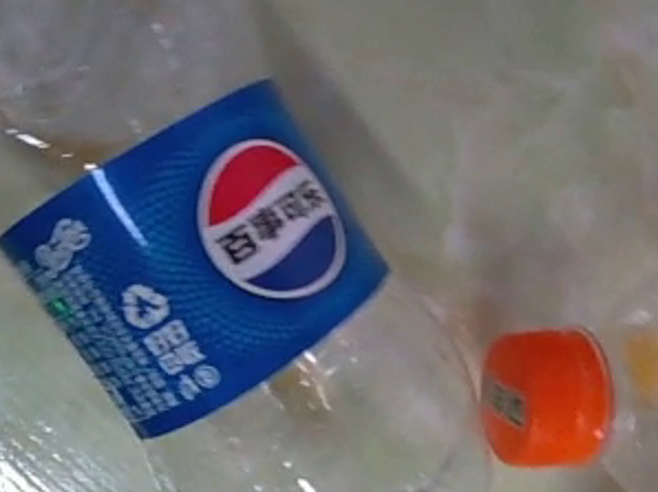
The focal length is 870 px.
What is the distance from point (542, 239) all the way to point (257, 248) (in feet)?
0.33

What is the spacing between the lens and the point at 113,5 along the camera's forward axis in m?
0.18

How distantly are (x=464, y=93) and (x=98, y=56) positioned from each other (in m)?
0.08

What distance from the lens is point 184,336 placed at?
139 millimetres

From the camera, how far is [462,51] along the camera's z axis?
20.4 centimetres

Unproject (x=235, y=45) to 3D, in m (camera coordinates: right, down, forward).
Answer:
(-0.019, -0.042, 0.191)

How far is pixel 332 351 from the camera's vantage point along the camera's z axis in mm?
147

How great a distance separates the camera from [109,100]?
17.8 centimetres

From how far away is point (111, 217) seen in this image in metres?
0.14

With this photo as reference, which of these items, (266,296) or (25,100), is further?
(25,100)

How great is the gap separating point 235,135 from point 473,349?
10.0cm

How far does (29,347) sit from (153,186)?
73mm

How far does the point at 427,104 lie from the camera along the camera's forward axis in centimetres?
20.3

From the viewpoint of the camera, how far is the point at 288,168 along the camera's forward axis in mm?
147

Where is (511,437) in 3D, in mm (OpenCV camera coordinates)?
(39, 41, 180)

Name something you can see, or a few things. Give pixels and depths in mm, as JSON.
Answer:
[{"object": "blue-labelled bottle", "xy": [193, 259], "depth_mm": 137}]

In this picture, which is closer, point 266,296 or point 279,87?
point 266,296

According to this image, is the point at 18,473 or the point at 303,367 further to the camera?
the point at 18,473
